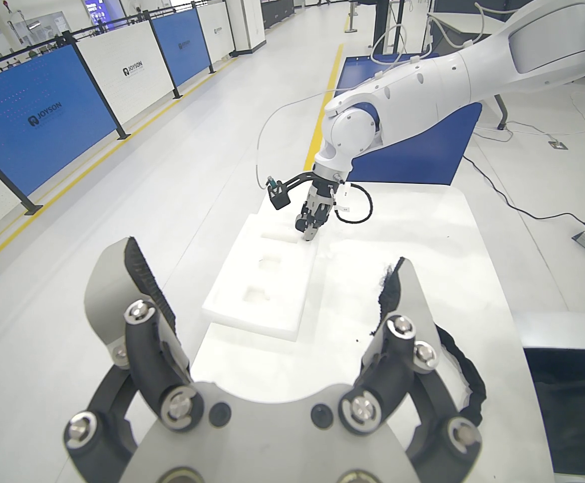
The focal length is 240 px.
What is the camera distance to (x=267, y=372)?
43.3 centimetres

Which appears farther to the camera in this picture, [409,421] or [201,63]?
[201,63]

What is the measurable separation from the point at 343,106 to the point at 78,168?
3.348m

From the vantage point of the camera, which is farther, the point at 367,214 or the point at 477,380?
the point at 367,214

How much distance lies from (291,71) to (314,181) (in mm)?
4266

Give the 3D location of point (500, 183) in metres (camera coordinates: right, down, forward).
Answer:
(1.419, -0.398, 1.674)

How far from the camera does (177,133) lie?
9.133 feet

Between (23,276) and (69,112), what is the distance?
184.3 cm

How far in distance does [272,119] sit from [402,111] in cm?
263.2

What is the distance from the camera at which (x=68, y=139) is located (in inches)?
88.76

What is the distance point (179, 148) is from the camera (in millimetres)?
2488

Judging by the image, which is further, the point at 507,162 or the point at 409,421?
the point at 507,162

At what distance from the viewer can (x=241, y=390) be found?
414 mm

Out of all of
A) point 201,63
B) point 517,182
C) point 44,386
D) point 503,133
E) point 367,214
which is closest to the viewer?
point 367,214

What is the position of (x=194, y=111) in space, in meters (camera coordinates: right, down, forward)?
(-1.368, -1.818, 3.233)

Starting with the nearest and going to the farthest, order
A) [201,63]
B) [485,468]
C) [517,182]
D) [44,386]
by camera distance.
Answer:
[485,468] < [44,386] < [517,182] < [201,63]

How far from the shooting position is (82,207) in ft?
6.373

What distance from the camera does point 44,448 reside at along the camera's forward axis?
80.9cm

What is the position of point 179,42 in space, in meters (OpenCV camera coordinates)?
(-1.842, -3.277, 3.701)

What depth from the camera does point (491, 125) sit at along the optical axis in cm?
220.3

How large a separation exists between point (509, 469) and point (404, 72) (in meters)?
0.610

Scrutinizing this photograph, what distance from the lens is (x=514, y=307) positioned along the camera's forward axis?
3.613ft

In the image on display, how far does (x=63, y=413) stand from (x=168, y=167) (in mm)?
2014
